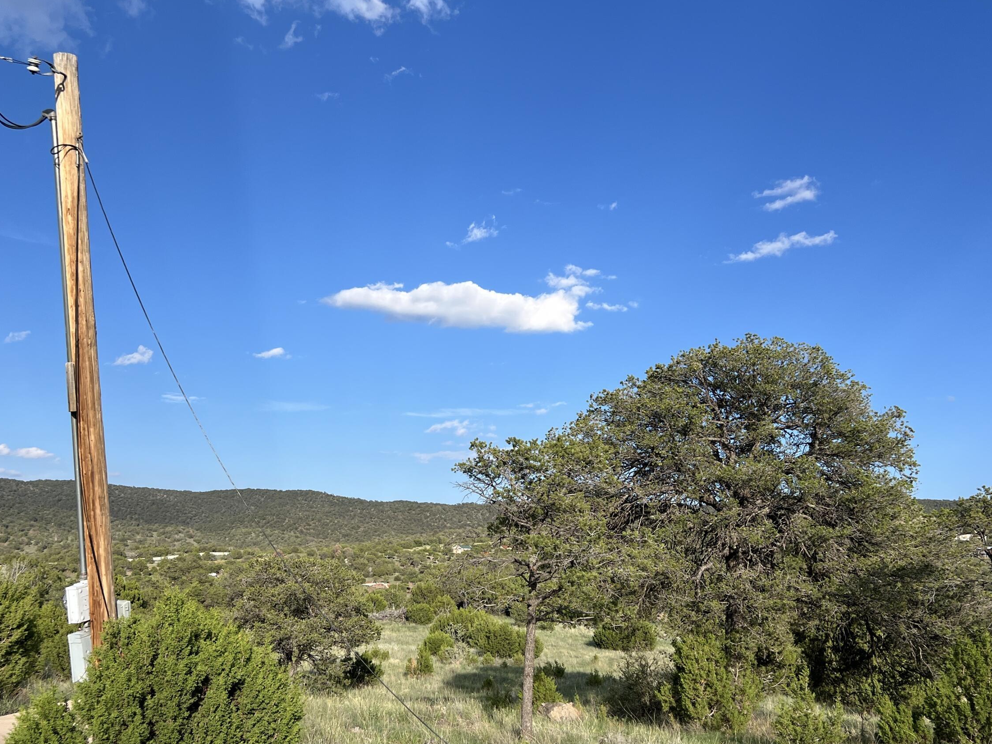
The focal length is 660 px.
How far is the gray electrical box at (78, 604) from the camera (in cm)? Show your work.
Endpoints: (75, 583), (78, 623)
Real size: about 34.6 cm
Size in pixels = sqrt((78 - 75)^2 + (623 - 583)^2) = 40 px
Depth = focal length * real size / size in pixels = 660 * 34.6 / 40 = 570.9 cm
